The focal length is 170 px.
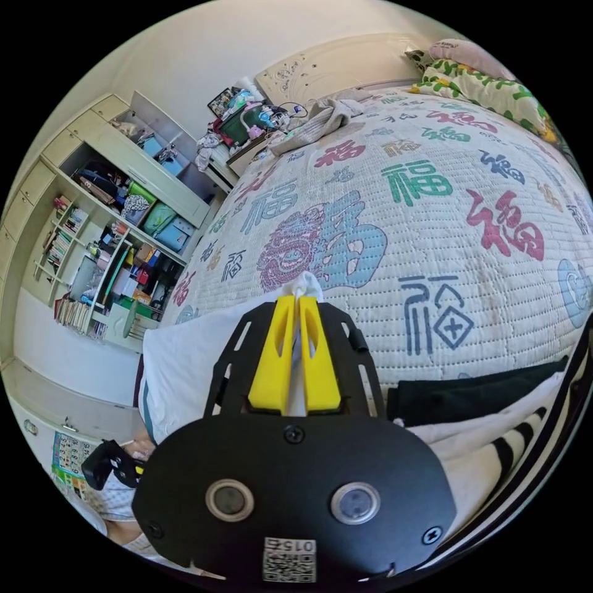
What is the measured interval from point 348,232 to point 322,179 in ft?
0.621

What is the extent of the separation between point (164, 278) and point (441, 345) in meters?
2.430

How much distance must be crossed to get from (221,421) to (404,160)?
383 mm

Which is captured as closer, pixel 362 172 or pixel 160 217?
pixel 362 172

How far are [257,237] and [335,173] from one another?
20.6 centimetres

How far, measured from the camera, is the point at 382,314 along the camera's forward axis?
152 mm

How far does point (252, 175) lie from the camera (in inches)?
25.26

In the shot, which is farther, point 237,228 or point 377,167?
point 237,228

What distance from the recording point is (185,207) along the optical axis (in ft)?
5.853

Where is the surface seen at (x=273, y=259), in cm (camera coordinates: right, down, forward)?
(-3.6, -6.5, 26.7)

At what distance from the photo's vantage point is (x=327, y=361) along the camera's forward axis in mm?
74

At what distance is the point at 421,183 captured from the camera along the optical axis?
0.573 feet

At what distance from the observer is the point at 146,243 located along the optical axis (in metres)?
1.465

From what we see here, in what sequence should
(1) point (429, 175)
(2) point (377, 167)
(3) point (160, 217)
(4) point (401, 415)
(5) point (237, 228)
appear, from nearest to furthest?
1. (4) point (401, 415)
2. (1) point (429, 175)
3. (2) point (377, 167)
4. (5) point (237, 228)
5. (3) point (160, 217)

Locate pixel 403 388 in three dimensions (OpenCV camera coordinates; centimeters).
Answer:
(8.0, 6.6, 10.8)

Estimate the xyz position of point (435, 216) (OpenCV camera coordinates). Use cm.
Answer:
(16.4, -10.0, 15.2)

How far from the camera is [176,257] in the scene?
175.8cm

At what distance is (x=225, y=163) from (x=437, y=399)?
6.982 feet

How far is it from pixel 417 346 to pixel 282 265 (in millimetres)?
198

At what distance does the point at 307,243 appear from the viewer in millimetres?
244

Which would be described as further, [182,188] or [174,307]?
[182,188]

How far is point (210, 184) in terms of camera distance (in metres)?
2.117

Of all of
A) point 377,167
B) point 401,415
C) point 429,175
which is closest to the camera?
point 401,415
